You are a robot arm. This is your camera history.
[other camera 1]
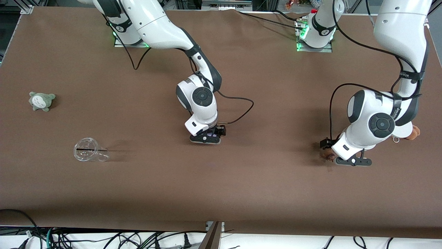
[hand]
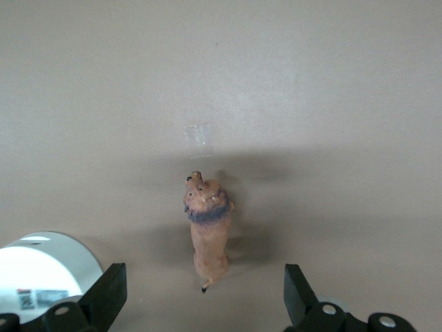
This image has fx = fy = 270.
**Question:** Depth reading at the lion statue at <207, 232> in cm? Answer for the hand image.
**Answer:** 20.9 centimetres

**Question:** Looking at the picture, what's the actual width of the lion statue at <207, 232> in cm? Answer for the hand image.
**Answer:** 3.2 centimetres

